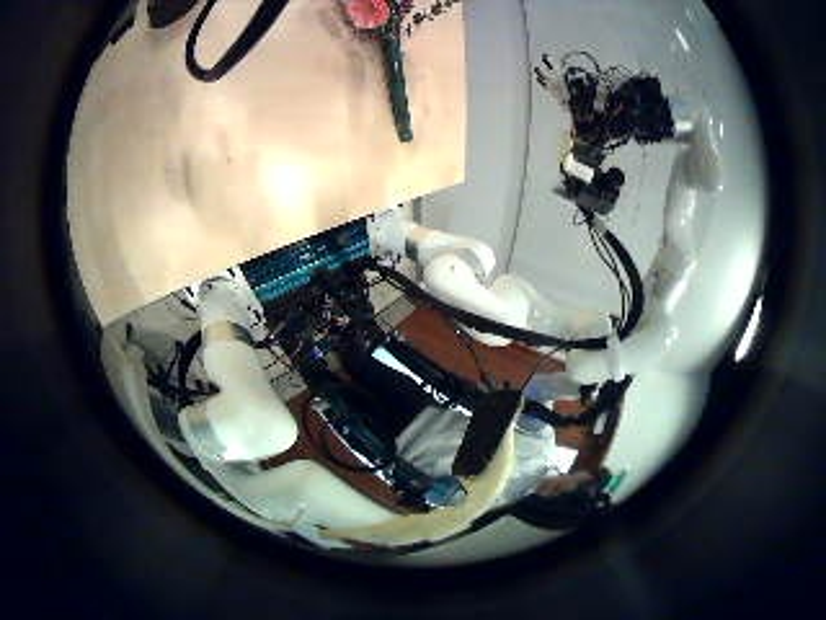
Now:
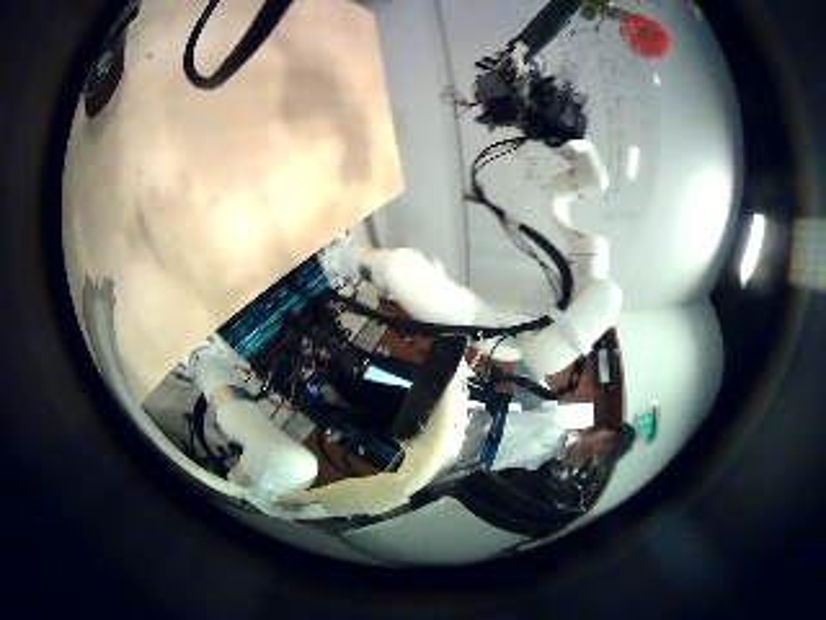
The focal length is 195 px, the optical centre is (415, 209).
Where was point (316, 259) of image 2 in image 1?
[362, 224]
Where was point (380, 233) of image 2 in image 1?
[425, 222]
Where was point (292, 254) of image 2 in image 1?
[337, 213]
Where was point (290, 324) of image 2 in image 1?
[318, 281]
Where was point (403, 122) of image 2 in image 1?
[472, 115]
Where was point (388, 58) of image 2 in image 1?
[466, 49]
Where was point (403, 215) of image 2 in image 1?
[453, 209]
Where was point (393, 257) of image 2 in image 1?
[444, 237]
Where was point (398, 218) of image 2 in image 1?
[447, 210]
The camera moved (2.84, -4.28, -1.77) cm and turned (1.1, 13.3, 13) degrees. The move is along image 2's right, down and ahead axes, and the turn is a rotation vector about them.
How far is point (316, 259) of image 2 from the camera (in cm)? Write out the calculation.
Match in image 1: (362, 224)
Lens distortion: too large to triangulate
Estimated depth ≈ 48.5 cm
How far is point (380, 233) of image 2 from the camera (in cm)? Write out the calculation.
Match in image 1: (425, 222)
Lens distortion: small
With the camera's turn undone = (425, 222) rotated by (-1.1, -13.3, -13) degrees = (383, 229)
Disparity in y = 229 - 233 = -4 px, too small to triangulate
Estimated depth ≈ 162.7 cm
